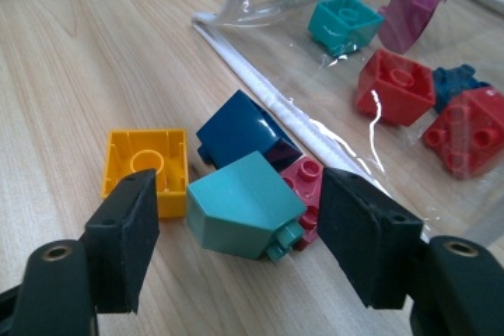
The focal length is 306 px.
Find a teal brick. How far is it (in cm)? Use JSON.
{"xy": [243, 206], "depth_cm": 10.3}
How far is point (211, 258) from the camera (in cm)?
12.3
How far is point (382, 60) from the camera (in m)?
0.167
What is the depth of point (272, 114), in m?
0.169
